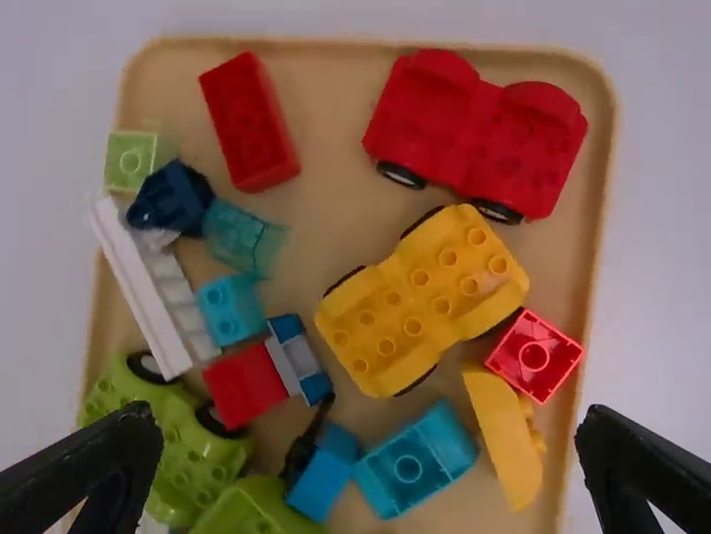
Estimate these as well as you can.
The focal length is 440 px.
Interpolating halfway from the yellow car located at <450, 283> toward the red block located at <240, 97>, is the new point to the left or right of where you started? Left.
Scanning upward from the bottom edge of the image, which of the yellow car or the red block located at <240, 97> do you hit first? The yellow car.
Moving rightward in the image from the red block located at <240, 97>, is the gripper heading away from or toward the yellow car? Toward.
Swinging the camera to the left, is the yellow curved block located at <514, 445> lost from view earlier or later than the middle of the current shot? Earlier.
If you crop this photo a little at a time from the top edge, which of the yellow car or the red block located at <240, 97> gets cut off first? The red block.
